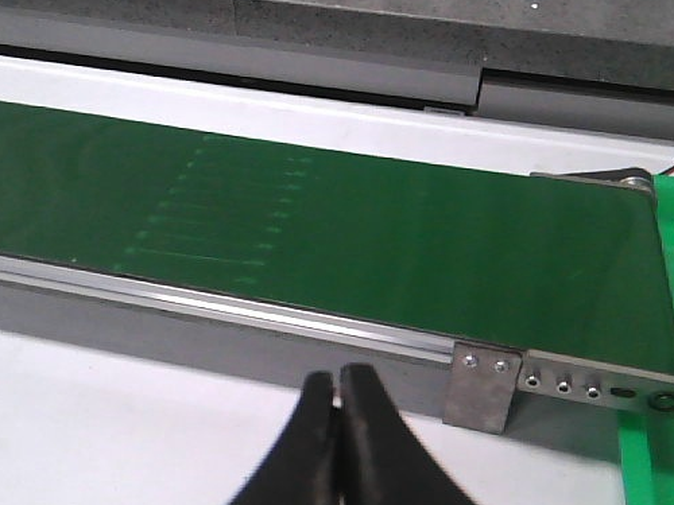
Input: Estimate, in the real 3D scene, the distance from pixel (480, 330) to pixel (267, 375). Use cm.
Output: 13.4 centimeters.
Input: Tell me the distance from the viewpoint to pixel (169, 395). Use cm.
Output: 38.6 centimeters.
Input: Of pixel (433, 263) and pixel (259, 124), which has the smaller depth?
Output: Pixel (433, 263).
